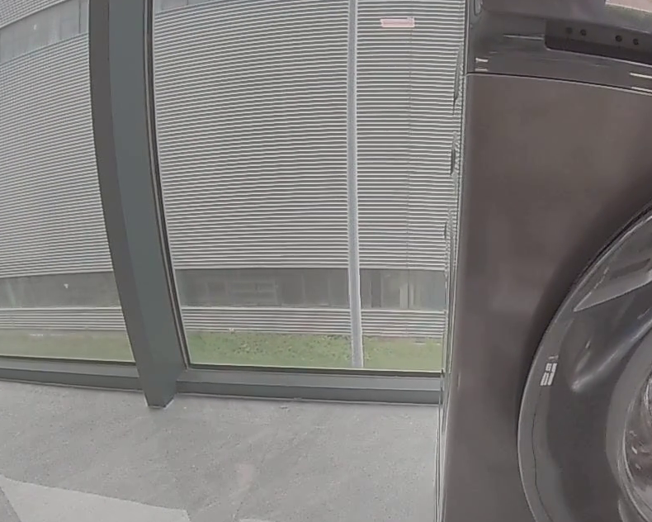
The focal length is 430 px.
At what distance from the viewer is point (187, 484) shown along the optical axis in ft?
2.864

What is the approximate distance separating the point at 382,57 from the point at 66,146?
92.2cm

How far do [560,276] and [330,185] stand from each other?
0.840 metres

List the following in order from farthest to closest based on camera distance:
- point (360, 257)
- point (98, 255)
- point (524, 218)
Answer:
point (98, 255)
point (360, 257)
point (524, 218)

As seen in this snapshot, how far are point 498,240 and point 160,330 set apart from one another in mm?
1112

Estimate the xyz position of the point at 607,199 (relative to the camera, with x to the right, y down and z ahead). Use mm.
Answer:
(200, -53, 272)

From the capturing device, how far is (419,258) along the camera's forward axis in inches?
42.78

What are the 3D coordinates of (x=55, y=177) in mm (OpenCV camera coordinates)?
(-821, -274, 1254)

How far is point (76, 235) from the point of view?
128.5 centimetres

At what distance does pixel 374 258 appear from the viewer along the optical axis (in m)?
1.116

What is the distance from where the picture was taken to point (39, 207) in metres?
1.295

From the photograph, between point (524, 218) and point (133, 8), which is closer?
point (524, 218)

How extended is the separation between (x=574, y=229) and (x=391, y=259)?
0.822 m

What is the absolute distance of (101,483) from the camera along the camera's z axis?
0.888 metres

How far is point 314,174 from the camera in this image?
109.8cm

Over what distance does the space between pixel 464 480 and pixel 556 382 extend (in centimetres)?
14.9

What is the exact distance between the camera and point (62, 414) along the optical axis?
3.922 ft

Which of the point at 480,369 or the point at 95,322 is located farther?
the point at 95,322

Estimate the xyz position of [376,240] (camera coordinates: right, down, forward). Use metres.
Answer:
(0.127, -0.053, 1.103)

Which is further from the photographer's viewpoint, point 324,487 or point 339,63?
point 339,63

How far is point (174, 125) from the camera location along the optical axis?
45.32 inches

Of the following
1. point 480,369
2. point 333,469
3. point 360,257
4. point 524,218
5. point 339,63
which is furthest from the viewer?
point 360,257

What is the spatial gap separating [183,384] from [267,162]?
0.686 m
